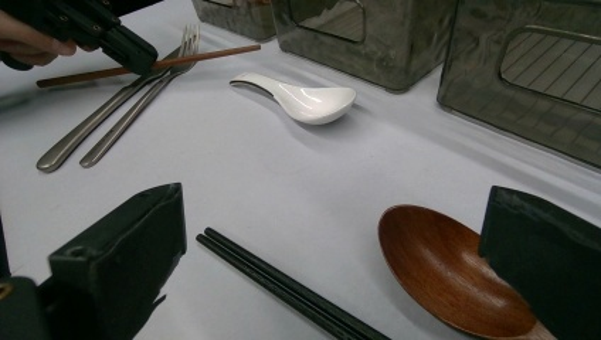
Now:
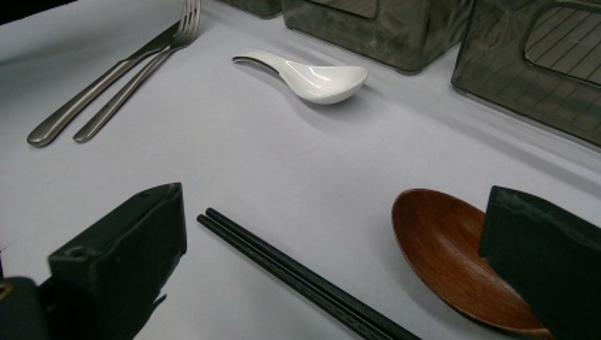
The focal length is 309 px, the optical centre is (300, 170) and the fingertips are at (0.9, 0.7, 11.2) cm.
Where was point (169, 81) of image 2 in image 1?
[170, 105]
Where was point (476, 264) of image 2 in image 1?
[460, 275]
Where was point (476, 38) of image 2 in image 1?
[457, 60]
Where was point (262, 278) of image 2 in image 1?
[258, 294]
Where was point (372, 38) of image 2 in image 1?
[361, 60]
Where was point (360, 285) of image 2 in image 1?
[350, 299]
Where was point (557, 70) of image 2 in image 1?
[533, 88]
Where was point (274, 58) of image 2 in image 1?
[268, 81]
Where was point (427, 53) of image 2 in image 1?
[414, 72]
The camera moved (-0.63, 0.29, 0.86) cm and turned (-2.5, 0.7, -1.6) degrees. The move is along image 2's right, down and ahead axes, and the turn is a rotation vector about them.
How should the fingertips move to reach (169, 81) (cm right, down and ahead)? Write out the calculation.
Same point in image 1: (170, 105)
Lens distortion: small
Without the rotation = (170, 105) rotated by (2.5, -0.7, 1.6) degrees = (166, 87)
Disparity in y = 87 − 81 = 6 px, too small to triangulate
Estimated depth ≈ 26.0 cm
Right of the camera = (x − centre x) × depth ÷ focal length = (169 − 300) × 26.0 ÷ 309 = -11.0 cm
Down from the camera = (y − centre y) × depth ÷ focal length = (81 − 170) × 26.0 ÷ 309 = -7.5 cm
From the fingertips = (right, down, depth) − fingertips = (-11.0, -7.5, 26.0) − (0.9, 0.7, 11.2) = (-11.9, -8.2, 14.8) cm
Would closing now pinch that exact spot? no
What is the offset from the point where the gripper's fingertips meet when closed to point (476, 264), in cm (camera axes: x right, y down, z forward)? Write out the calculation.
Same point in image 1: (460, 275)
Lens distortion: small
Without the rotation = (460, 275) rotated by (2.5, -0.7, 1.6) degrees = (450, 264)
Disparity in x = 450 − 476 = -26 px
Pixels from centre = 450 − 300 = 150 px
Depth = (focal length × move right − pixels from centre × move ahead) ÷ disparity = (309 × (-0.63) − 150 × 0.86) ÷ (-26) = (-194.67 − 129) ÷ (-26) = -323.67 ÷ (-26) = 12.4 cm
Right of the camera = (x − centre x) × depth ÷ focal length = (476 − 300) × 12.4 ÷ 309 = 7.1 cm
Down from the camera = (y − centre y) × depth ÷ focal length = (264 − 170) × 12.4 ÷ 309 = 3.8 cm
From the fingertips = (right, down, depth) − fingertips = (7.1, 3.8, 12.4) − (0.9, 0.7, 11.2) = (6.2, 3.1, 1.2) cm
Would closing now pinch that exact spot? no
